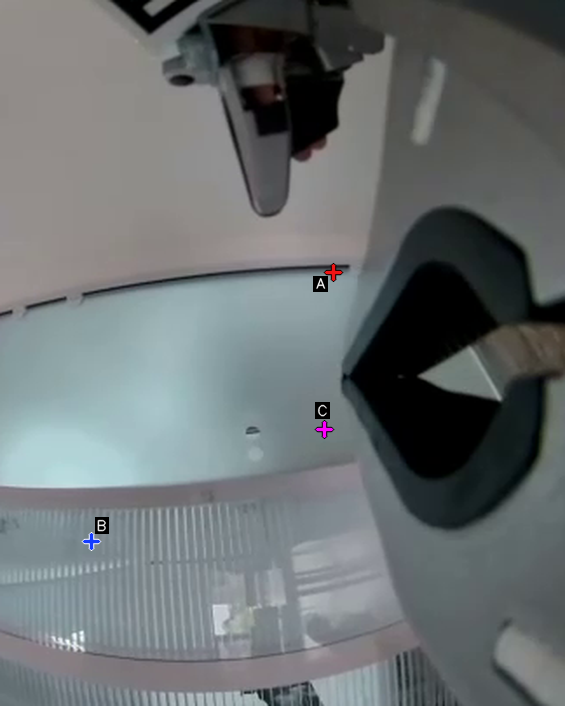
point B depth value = 41.1cm.
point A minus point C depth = 45.8cm.
